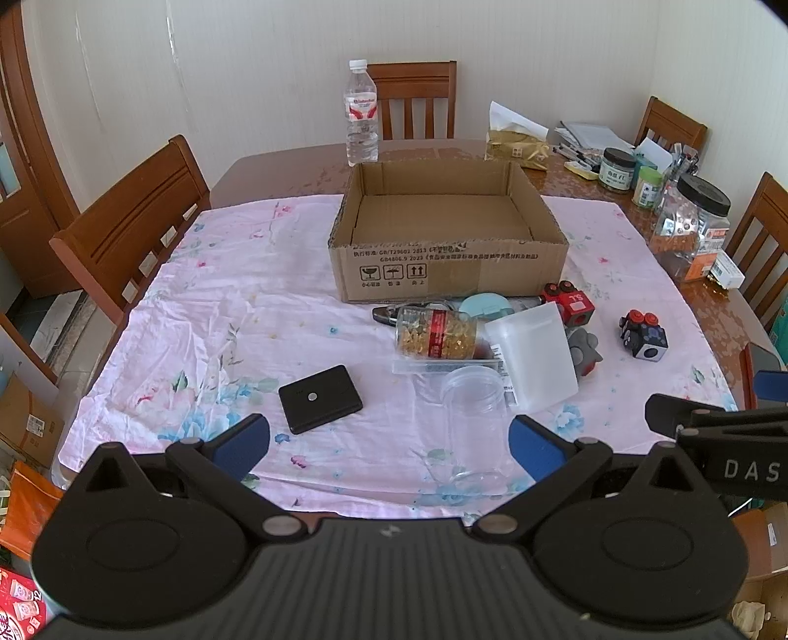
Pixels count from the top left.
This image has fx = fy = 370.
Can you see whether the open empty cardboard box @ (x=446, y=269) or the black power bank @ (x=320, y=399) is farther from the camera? the open empty cardboard box
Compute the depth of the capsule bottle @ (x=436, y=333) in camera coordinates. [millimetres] 318 mm
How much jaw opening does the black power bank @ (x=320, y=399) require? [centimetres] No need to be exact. 7 cm
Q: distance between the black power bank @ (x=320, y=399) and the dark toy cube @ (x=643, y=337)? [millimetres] 329 mm
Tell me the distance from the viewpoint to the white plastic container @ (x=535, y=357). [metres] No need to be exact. 0.28 m
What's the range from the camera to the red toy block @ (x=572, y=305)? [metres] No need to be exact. 0.35 m
